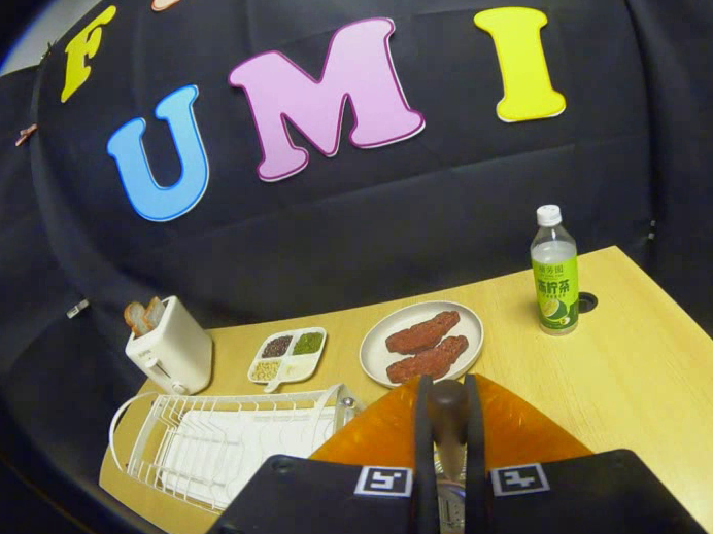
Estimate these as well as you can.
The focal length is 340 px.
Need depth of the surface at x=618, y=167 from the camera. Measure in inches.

22.3 inches

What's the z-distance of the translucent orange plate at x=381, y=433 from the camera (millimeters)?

99 millimeters

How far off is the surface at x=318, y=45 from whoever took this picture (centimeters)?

52.8 centimeters

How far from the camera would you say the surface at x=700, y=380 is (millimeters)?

209 millimeters

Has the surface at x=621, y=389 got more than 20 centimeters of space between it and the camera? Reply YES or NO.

YES

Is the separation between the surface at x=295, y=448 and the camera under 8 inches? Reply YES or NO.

NO

